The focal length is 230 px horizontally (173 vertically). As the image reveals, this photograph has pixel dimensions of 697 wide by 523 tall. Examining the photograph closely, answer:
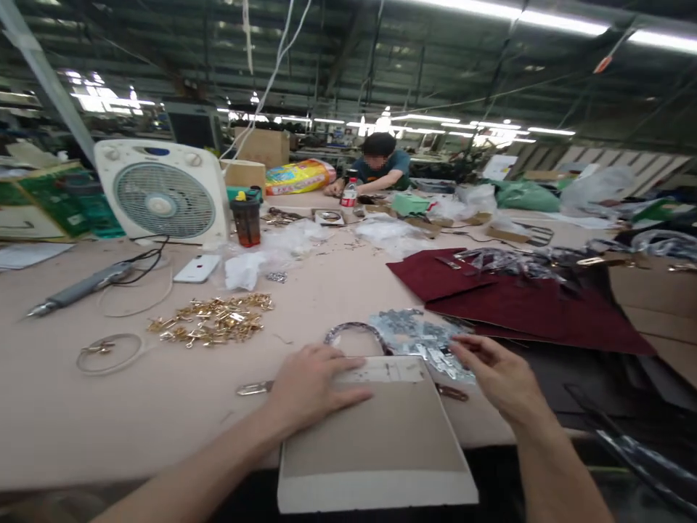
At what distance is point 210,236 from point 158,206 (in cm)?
16.4

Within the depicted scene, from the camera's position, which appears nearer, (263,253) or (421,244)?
(263,253)

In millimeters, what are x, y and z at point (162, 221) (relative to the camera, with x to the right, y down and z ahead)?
(-555, -157, 605)

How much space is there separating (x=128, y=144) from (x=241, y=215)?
0.33 m

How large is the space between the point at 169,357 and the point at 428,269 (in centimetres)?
66.6

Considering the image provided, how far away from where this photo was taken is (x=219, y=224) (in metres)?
0.63

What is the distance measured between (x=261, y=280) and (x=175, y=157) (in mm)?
458

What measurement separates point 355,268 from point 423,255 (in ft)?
0.78

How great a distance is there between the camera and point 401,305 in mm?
574

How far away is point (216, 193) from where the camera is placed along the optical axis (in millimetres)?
573

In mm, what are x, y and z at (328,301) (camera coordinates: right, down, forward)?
(-51, 125, 537)

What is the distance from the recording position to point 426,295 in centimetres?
61.8

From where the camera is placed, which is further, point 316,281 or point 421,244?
point 421,244

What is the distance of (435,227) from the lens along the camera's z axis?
1076mm

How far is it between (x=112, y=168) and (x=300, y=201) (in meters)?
0.87

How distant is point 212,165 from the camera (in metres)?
0.54

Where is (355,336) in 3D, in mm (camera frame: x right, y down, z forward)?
(11, 193, 448)

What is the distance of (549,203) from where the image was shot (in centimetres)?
175.3

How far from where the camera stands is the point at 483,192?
58.38 inches

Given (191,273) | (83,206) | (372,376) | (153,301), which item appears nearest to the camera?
(372,376)

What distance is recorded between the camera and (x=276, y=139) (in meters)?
1.78

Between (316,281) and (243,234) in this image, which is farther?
(243,234)

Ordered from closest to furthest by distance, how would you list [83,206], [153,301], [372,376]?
[372,376], [153,301], [83,206]
